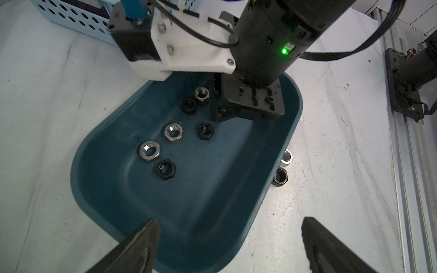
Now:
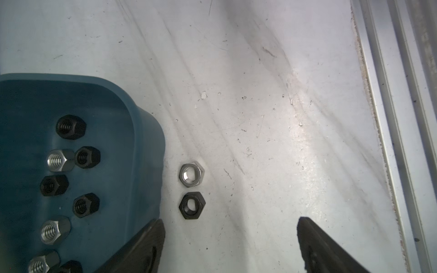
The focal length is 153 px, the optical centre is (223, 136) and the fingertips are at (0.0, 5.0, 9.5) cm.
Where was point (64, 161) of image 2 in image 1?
[206, 97]
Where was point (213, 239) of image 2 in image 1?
[280, 210]
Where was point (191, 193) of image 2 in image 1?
[281, 168]
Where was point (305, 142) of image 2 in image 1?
[354, 182]
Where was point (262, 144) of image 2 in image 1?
[329, 167]
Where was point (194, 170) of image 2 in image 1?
[285, 156]
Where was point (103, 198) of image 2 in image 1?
[215, 135]
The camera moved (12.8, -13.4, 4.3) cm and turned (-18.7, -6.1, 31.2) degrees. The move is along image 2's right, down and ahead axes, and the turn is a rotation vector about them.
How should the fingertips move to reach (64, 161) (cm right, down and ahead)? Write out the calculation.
Same point in image 1: (206, 97)
Lens distortion: small
With the camera's turn undone = (206, 97) rotated by (18.7, 6.1, -31.2) degrees = (186, 53)
Parallax in x = 186 - 64 = 122 px
Pixels from centre = 186 - 223 = -37 px
Depth = (focal length · move right - pixels from centre · move ahead) / parallax = (153 · 12.8 - (-37) · 4.3) / 122 = (1958.4 - (-159.1)) / 122 = 2117.5 / 122 = 17.4 cm
Right of the camera ≈ -18.2 cm
Down from the camera ≈ 2.7 cm
From the fingertips = (right, down, depth) - fingertips = (-18.2, 2.7, 17.4) - (0.0, 5.0, 9.5) = (-18.2, -2.3, 7.9) cm
If I closed now, would that point be between the fingertips? no
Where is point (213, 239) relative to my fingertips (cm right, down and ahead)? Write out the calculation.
Same point in image 1: (280, 210)
Lens distortion: small
With the camera's turn undone = (280, 210) rotated by (18.7, 6.1, -31.2) degrees = (312, 117)
Parallax in y = 117 - 239 = -122 px
Pixels from centre = 117 - 136 = -19 px
Depth = (focal length · move down - pixels from centre · move ahead) / parallax = (153 · (-13.4) - (-19) · 4.3) / (-122) = (-2050.2 - (-81.7)) / (-122) = -1968.5 / (-122) = 16.1 cm
Right of the camera ≈ -1.1 cm
Down from the camera ≈ 10.2 cm
From the fingertips = (right, down, depth) - fingertips = (-1.1, 10.2, 16.1) - (0.0, 5.0, 9.5) = (-1.1, 5.2, 6.6) cm
If I closed now, would that point be between the fingertips? no
